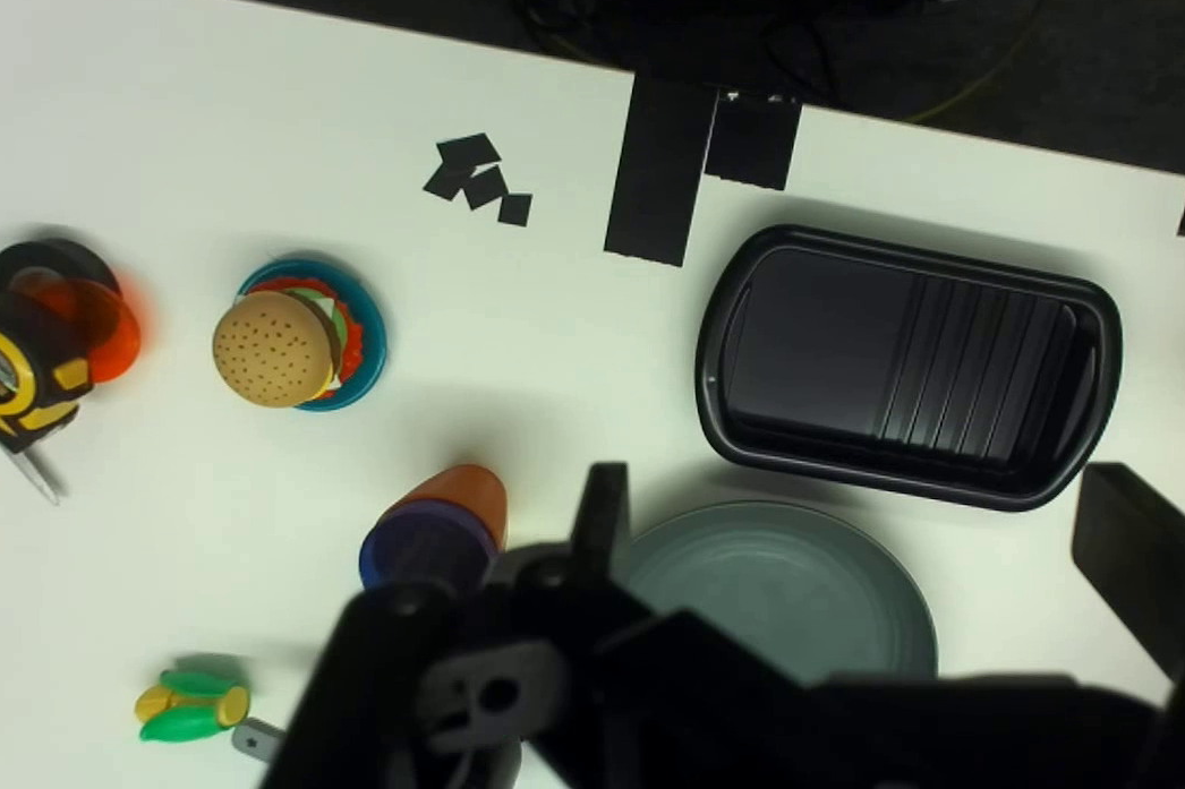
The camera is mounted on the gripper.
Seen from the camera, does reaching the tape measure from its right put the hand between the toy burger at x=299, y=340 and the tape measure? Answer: Yes.
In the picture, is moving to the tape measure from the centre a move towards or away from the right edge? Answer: Away from.
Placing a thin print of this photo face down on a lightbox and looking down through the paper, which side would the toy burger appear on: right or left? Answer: Right.
